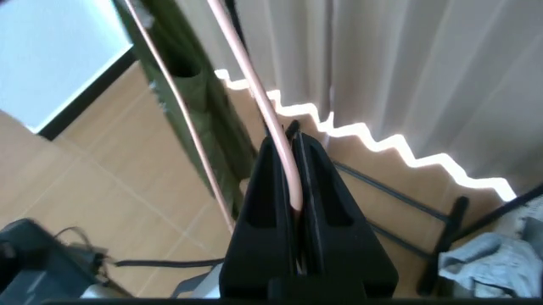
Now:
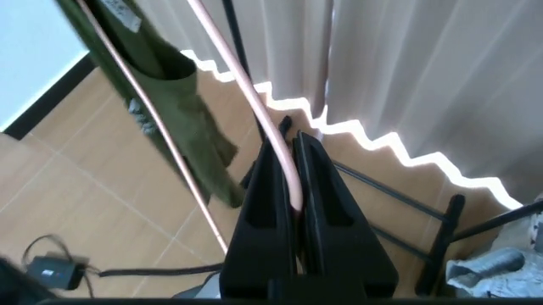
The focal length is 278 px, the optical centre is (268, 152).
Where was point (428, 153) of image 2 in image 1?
[432, 154]
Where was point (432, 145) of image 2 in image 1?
[437, 146]
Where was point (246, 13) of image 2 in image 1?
[254, 22]
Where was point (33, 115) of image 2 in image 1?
[64, 119]
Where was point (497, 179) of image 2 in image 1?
[503, 179]
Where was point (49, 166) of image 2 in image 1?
[76, 164]
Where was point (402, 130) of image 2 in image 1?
[407, 131]
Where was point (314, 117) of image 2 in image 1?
[321, 121]
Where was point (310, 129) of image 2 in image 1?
[317, 132]
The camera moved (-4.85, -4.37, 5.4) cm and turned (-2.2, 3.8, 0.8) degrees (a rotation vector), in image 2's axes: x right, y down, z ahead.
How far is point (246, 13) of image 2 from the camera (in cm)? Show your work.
Match in image 1: (254, 22)
Lens distortion: small
With the camera's turn undone = (254, 22) rotated by (2.2, -3.8, -0.8) degrees = (233, 8)
Parallax in x = 233 - 246 = -13 px
Pixels from centre = 233 - 268 = -35 px
Depth = (focal length · move right - pixels from centre · move ahead) / parallax = (278 · (-4.85) - (-35) · 5.4) / (-13) = (-1348.3 - (-189)) / (-13) = -1159.3 / (-13) = 89.2 cm
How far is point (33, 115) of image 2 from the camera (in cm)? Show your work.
Match in image 1: (64, 119)
Lens distortion: small
With the camera's turn undone = (64, 119) rotated by (2.2, -3.8, -0.8) degrees = (32, 109)
Parallax in y = 109 - 115 = -6 px, too small to triangulate
Depth by eye ≈ 148.1 cm
